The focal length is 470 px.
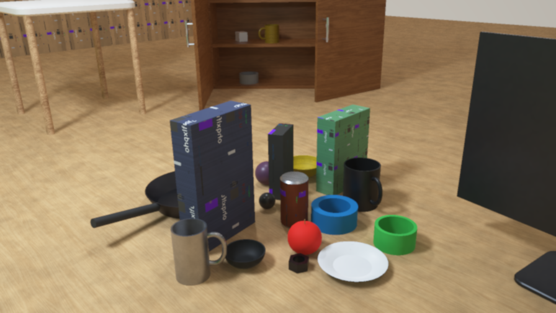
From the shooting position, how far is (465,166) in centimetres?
103.0

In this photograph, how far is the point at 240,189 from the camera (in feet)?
3.50

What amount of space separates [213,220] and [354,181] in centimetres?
36.4

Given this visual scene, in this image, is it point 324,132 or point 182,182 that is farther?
point 324,132

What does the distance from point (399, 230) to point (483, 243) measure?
184 mm

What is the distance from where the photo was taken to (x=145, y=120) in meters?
1.93

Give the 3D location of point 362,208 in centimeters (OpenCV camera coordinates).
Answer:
(21.2, 13.0, 117.9)

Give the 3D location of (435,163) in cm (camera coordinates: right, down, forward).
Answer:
(49.2, 2.2, 146.7)

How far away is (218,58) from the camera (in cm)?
250.6

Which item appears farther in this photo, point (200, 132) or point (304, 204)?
point (304, 204)

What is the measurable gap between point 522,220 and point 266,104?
4.463 feet

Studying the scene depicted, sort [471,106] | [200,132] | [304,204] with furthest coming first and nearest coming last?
1. [304,204]
2. [471,106]
3. [200,132]

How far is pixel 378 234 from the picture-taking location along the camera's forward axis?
1014 millimetres

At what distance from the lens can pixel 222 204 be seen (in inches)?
40.40

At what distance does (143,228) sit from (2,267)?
0.29 meters

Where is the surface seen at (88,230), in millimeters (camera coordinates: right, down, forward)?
(-449, 176, 1116)

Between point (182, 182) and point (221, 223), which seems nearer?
point (182, 182)

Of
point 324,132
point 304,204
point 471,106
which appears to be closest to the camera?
point 471,106

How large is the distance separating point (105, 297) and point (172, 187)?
18.19 inches

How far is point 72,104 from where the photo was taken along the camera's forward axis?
2.18 metres

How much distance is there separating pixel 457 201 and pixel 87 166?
3.614 ft

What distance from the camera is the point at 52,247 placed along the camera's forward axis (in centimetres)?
105.0

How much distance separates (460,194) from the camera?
105.8 centimetres
